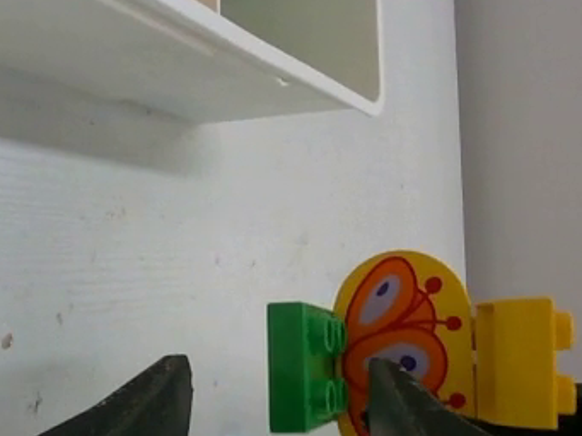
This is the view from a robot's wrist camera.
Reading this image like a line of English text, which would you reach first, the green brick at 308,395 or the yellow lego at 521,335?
the green brick
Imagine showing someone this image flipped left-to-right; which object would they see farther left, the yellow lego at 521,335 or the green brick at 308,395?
the yellow lego
